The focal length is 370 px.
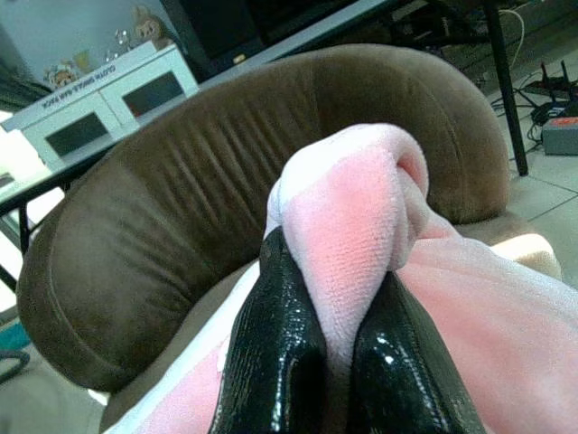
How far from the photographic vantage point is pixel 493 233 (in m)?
0.56

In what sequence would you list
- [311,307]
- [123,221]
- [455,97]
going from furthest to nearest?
[123,221] > [455,97] > [311,307]

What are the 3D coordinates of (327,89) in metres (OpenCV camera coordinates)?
(0.077, -0.243, 0.718)

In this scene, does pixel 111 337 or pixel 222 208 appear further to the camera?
pixel 222 208

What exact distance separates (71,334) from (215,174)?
15.26 inches

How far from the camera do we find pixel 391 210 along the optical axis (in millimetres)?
63

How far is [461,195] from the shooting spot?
0.58m

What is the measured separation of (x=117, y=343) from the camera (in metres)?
0.63

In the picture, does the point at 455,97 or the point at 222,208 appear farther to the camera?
the point at 222,208

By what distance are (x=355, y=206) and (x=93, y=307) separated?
26.60 inches

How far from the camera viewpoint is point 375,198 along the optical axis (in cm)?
6.3

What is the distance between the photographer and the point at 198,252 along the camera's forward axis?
78.2 cm

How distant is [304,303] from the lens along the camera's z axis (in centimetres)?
6.1

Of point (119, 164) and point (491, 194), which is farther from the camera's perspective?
point (119, 164)

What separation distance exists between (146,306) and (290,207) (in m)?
0.69

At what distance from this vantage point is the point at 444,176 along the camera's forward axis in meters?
0.58

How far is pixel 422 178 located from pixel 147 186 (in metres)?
0.75

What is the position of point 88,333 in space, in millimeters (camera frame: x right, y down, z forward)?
(-329, 198, 608)

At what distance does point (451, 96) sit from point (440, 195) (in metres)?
0.15

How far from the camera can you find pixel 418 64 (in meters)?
0.60

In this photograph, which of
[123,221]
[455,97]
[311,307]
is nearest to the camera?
[311,307]

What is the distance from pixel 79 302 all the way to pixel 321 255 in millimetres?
672

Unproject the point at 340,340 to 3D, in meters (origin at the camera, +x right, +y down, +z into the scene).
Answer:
(0.009, 0.021, 0.060)
